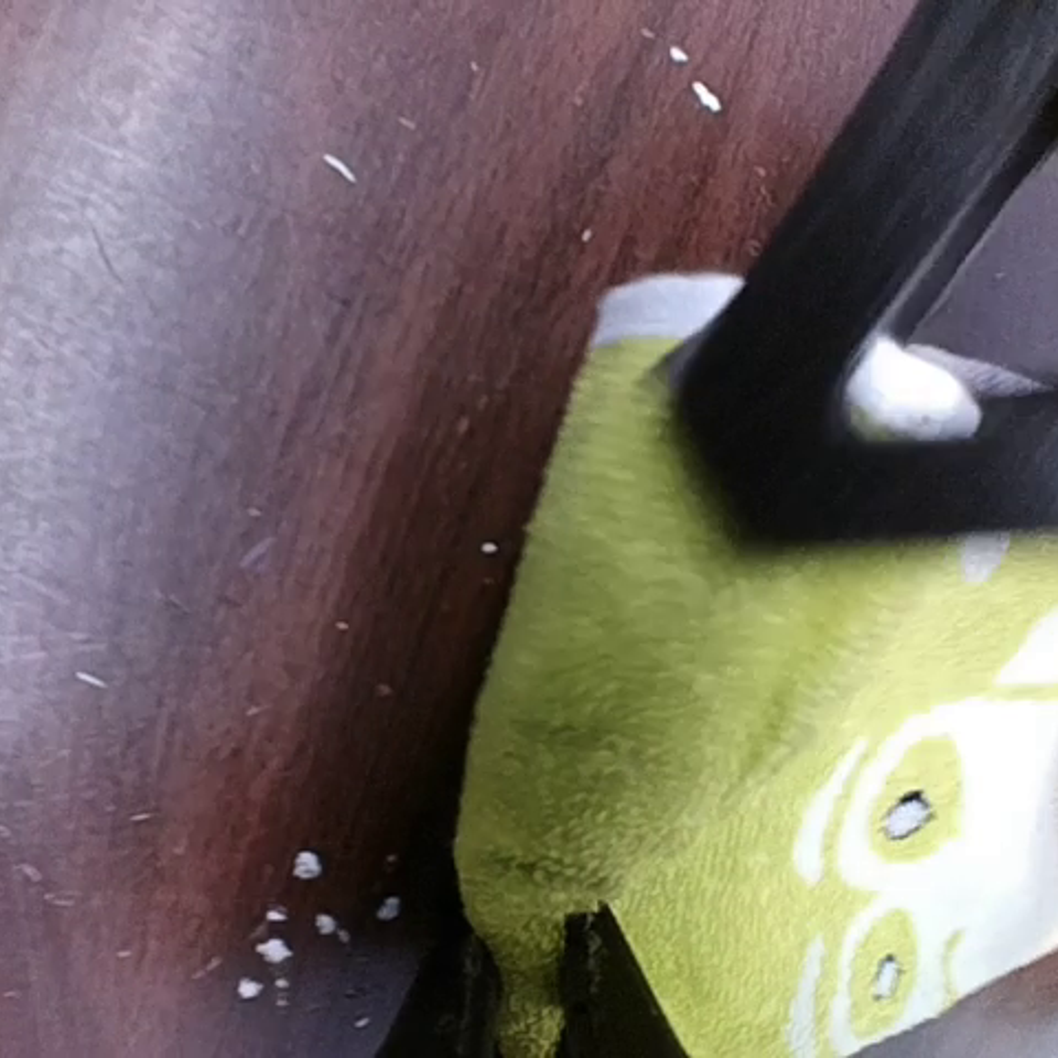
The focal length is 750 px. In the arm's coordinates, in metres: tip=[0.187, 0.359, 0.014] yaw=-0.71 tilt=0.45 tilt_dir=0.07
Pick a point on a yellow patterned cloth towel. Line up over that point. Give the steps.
Yellow patterned cloth towel: at (851, 781)
Spot straight below the gripper: (529, 924)
Error right in the image ≈ 0.053 m
Error up in the image ≈ 0.012 m
Image right, in the arm's axes = (cos(yaw), sin(yaw)) = (cos(-0.71), sin(-0.71)) = (0.758, -0.652)
Image up, in the arm's axes = (-sin(yaw), cos(yaw)) = (0.652, 0.758)
Move = error right × image right + error up × image up = 0.053 × (0.758, -0.652) + 0.012 × (0.652, 0.758) = (0.048, -0.025) m
Goal = tip + move = (0.187, 0.359) + (0.048, -0.025) = (0.235, 0.334) m
Length of the move = √(0.048² + (-0.025)²) = 0.054 m
Lined up before the move (within 0.02 m)? 0.054 ≥ 0.02, so no
